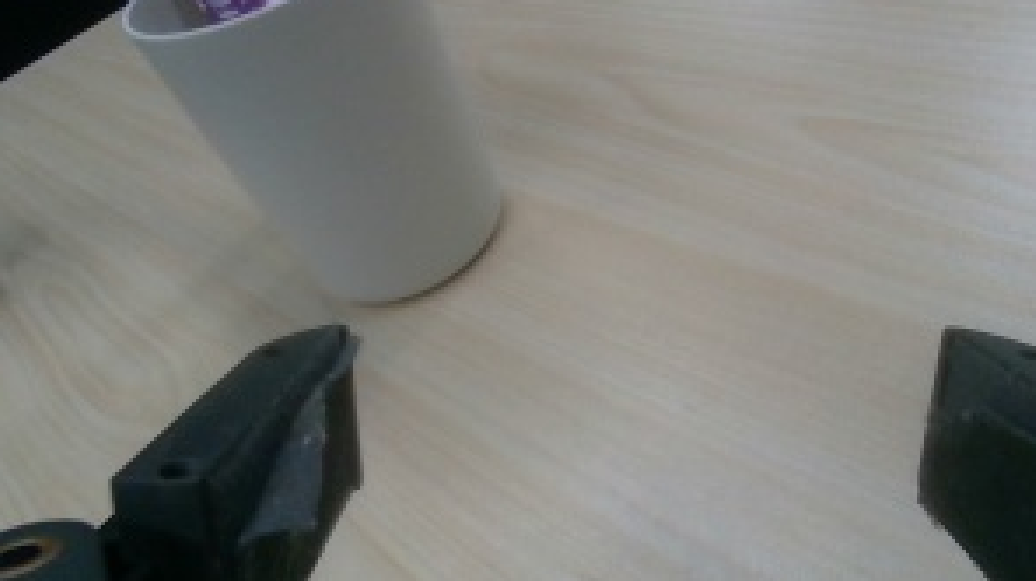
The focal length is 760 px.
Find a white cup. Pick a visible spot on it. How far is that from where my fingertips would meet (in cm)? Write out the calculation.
Where the fingertips would meet: at (629, 358), depth: about 11.2 cm
White cup: at (309, 82), depth: about 18.2 cm
Ahead = object depth - fingertip depth = 18.2 - 11.2 = 7.0 cm
Right of the fingertips: about -7.1 cm
Down from the fingertips: about -6.2 cm
Straight-line distance = sqrt(ahead^2 + right^2 + down^2) = sqrt(7.0^2 + (-7.1)^2 + (-6.2)^2) = 11.7 cm
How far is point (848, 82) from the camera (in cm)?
25.7
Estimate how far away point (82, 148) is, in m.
0.397
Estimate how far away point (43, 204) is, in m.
0.364
